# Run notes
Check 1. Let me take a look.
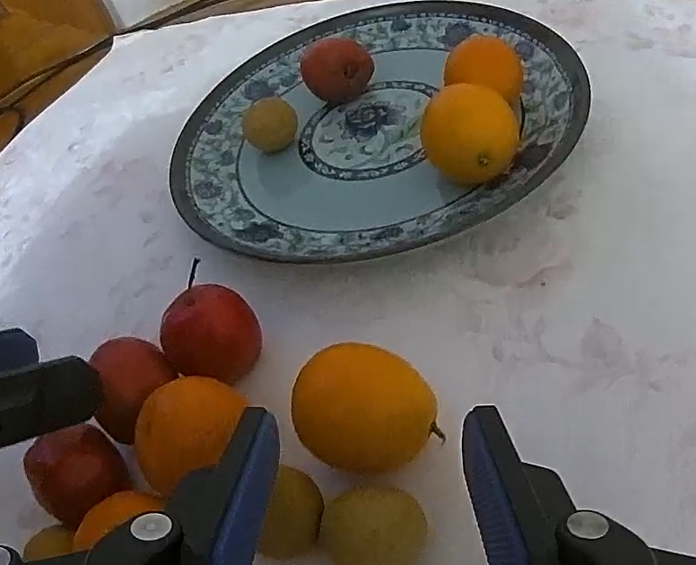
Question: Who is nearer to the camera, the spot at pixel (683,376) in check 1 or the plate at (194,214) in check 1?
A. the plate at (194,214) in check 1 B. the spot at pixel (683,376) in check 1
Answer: B.

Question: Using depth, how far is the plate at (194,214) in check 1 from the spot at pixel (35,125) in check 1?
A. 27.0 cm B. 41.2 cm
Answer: A.

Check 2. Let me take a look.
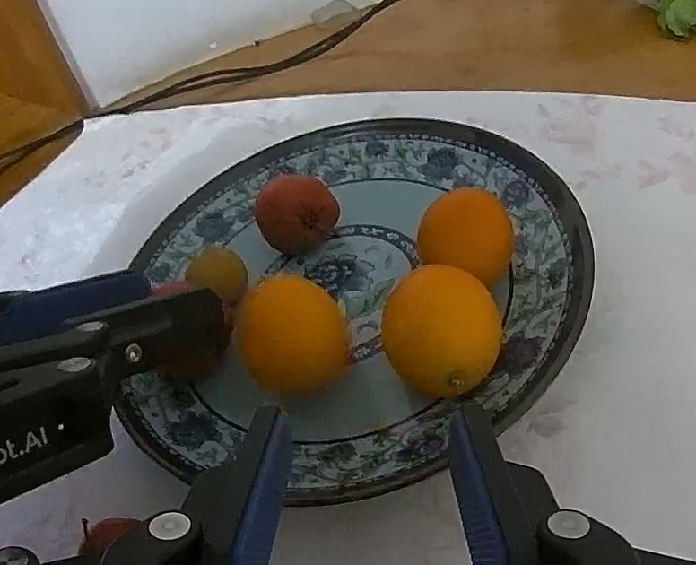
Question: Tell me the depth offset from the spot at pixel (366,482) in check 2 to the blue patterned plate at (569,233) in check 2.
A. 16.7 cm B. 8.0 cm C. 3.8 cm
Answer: C.

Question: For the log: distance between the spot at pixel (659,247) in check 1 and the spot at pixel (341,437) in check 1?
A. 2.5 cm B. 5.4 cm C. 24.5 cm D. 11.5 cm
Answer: D.

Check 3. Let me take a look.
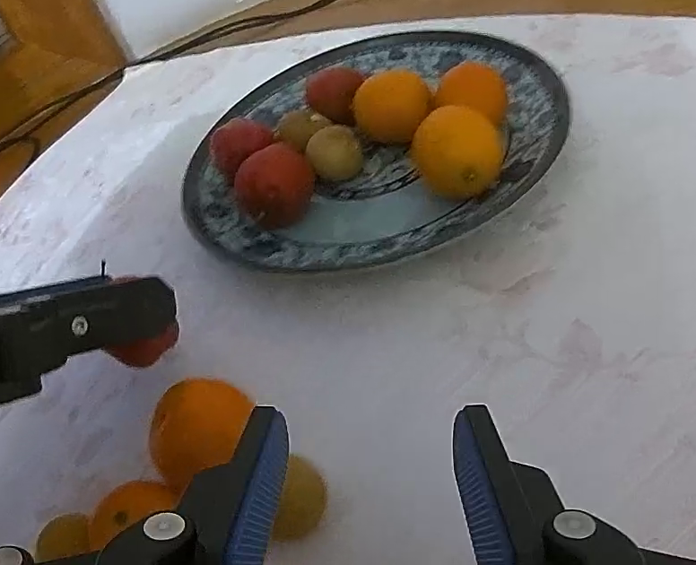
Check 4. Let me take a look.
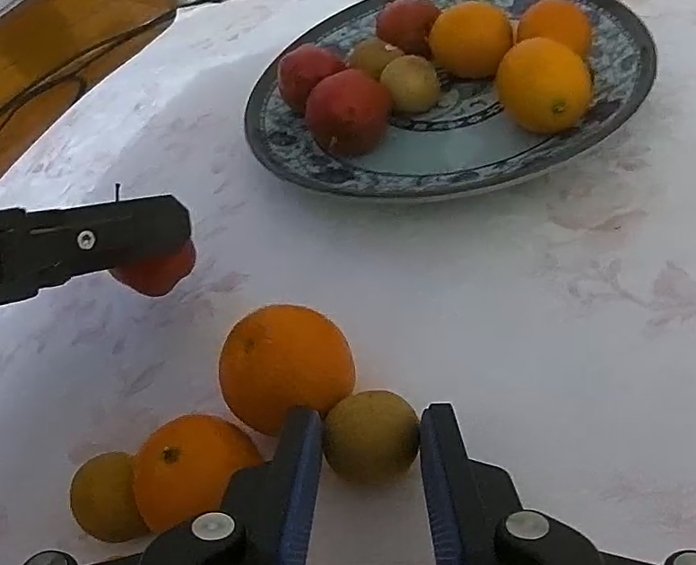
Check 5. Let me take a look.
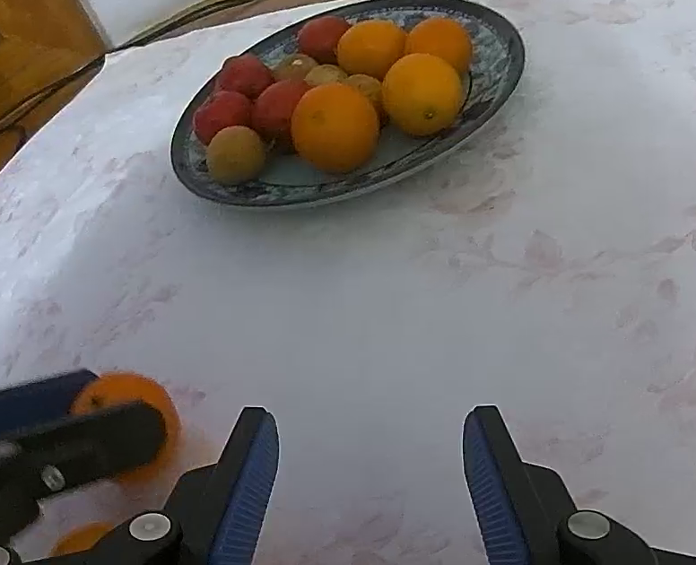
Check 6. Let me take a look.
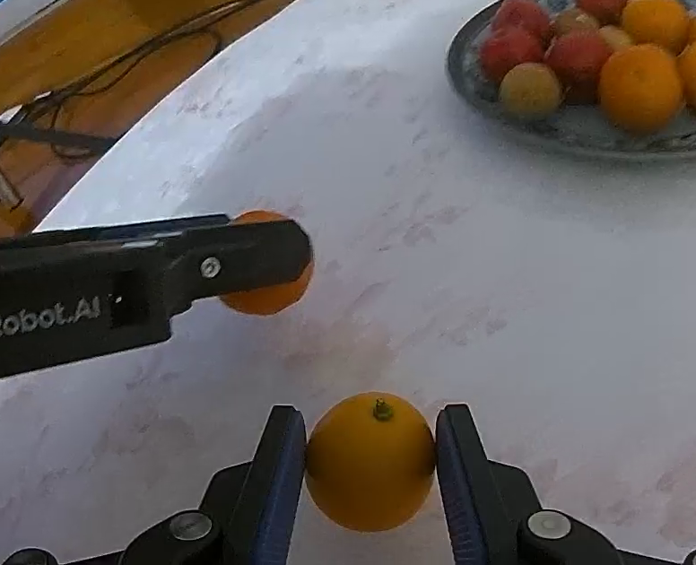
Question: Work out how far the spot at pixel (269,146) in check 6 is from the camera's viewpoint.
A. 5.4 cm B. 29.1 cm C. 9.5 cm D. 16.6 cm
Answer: B.

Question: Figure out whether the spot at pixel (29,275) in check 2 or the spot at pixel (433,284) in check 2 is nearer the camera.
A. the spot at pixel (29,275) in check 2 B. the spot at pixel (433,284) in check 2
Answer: B.

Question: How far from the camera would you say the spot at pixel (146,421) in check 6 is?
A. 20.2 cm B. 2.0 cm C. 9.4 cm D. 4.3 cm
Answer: A.

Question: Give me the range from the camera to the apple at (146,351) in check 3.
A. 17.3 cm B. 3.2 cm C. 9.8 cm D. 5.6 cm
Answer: A.

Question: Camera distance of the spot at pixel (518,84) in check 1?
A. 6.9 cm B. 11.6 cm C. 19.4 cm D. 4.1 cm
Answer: C.

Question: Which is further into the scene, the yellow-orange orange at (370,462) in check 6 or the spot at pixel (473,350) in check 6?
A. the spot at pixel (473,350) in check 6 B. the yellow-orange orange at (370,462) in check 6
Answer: A.

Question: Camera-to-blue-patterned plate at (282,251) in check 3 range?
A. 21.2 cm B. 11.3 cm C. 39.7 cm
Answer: A.

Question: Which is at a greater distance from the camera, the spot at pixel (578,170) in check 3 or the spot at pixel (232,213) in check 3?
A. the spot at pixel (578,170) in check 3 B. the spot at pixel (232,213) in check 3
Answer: B.

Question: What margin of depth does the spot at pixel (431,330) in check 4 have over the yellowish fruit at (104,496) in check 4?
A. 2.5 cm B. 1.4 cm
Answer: A.

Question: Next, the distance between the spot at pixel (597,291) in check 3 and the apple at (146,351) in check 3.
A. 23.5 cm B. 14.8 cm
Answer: B.

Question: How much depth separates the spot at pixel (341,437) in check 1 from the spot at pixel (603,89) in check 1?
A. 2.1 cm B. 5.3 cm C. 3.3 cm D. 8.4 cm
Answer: D.

